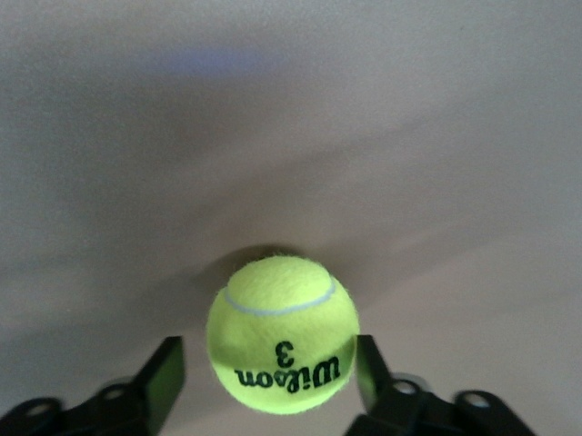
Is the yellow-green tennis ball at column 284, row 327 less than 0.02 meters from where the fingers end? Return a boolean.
False

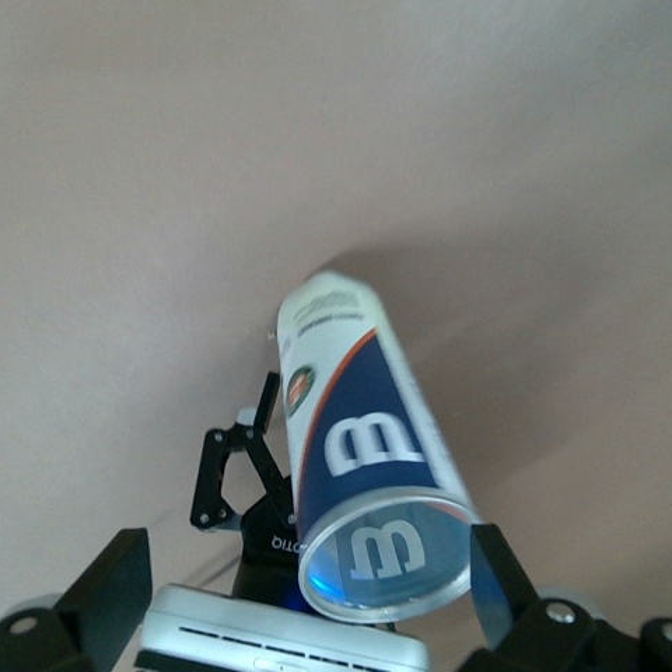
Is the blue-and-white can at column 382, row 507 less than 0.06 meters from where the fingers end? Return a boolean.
True

